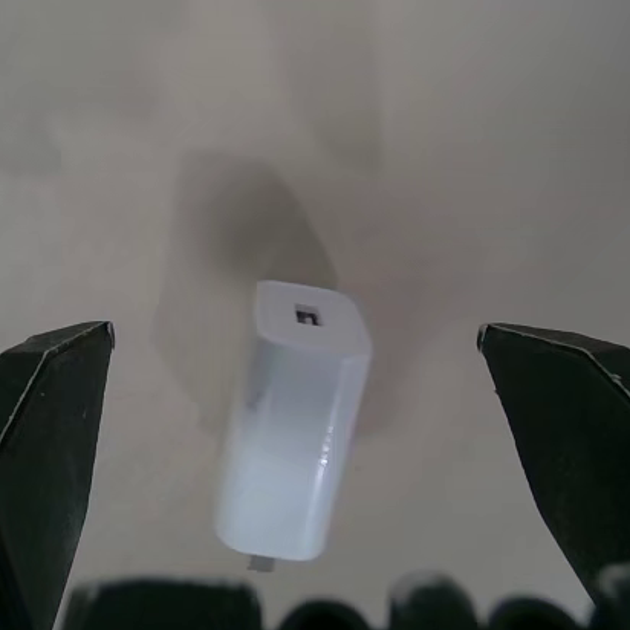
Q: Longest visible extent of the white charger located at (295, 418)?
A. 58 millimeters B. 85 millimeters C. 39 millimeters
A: A. 58 millimeters
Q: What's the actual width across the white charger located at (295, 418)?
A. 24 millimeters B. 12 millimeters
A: A. 24 millimeters
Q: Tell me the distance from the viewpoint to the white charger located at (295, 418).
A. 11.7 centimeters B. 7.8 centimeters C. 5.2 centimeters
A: A. 11.7 centimeters
